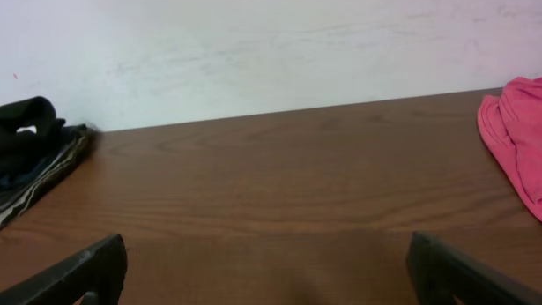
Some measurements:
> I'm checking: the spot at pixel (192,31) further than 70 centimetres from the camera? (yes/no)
no
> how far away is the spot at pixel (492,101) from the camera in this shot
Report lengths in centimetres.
45.3 centimetres
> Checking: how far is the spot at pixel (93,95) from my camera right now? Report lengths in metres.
0.649 metres
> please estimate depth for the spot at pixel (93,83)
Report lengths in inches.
24.9 inches
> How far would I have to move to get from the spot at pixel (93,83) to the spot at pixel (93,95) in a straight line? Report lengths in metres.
0.031 metres
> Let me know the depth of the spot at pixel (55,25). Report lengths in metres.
0.574 metres
